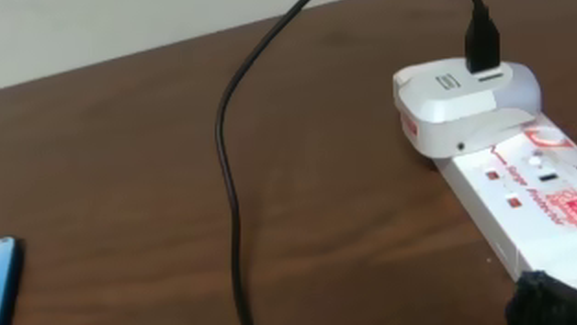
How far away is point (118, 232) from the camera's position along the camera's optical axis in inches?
14.85

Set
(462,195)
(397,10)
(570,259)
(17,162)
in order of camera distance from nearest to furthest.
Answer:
(570,259), (462,195), (17,162), (397,10)

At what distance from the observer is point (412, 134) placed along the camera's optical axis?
1.189 feet

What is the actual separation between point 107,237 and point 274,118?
0.155 metres

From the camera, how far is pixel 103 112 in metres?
0.507

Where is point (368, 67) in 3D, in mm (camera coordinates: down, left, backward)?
(-77, -62, -489)

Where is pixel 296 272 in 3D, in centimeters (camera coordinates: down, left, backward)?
(5.8, -0.3, -32.8)

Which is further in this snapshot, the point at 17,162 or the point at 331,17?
the point at 331,17

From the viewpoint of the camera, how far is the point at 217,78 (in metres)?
0.522

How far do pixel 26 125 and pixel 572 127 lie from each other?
426 millimetres

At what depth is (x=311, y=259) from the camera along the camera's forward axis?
333 mm

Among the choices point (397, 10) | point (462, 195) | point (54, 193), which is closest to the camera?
point (462, 195)

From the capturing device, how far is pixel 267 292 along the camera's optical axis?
0.320 metres

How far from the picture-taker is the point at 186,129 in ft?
1.522

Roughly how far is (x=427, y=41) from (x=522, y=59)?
3.01 inches

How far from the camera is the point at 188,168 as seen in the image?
0.422 metres

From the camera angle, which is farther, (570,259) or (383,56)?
(383,56)

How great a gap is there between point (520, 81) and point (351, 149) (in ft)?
0.358

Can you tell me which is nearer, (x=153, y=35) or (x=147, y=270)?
(x=147, y=270)

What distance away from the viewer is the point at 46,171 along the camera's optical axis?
449mm

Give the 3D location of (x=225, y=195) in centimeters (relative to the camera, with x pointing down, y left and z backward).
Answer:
(2.1, 4.2, -39.1)

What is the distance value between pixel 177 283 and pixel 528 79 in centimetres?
22.4

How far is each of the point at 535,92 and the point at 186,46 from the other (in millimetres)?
342
